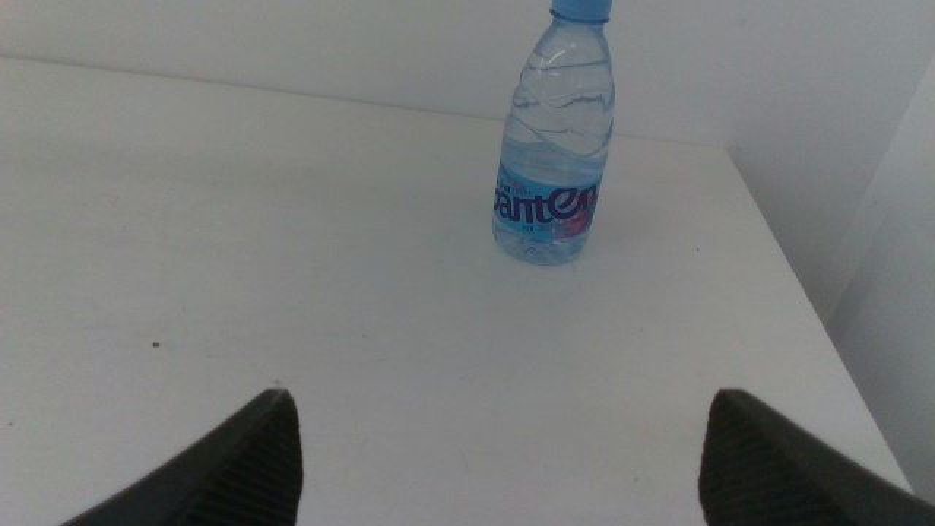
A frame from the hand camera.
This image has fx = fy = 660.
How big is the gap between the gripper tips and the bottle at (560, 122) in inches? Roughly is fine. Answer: About 12 inches.
